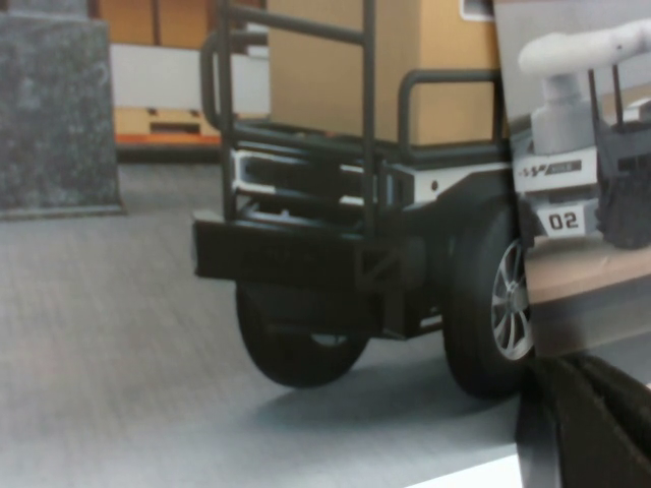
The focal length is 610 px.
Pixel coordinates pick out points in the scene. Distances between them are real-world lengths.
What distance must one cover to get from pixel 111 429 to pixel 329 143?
5.8 cm

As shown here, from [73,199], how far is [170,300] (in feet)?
0.069

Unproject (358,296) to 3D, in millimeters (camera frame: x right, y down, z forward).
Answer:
(7, 8, 111)

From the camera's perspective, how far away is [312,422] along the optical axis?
0.359 feet

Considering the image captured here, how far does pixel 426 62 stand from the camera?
0.113 m

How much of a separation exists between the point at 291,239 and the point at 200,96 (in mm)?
28

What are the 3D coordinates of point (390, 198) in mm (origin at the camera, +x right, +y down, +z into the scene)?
(12, -10, 112)

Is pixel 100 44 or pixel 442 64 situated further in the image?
pixel 442 64

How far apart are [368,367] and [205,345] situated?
0.031 meters

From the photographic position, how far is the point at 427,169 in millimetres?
115

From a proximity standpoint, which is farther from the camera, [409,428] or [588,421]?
[409,428]

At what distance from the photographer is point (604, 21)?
121mm

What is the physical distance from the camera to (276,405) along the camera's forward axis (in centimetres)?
10.7

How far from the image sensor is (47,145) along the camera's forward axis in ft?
0.290

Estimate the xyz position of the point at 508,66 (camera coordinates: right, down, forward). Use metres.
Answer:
(0.036, -0.036, 0.120)

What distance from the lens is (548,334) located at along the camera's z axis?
127 millimetres

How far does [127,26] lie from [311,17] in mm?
30

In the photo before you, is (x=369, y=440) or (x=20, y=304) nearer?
(x=20, y=304)

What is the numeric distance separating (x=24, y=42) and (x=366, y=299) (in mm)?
68

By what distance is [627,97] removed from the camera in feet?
0.411

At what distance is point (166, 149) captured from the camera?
0.095 meters
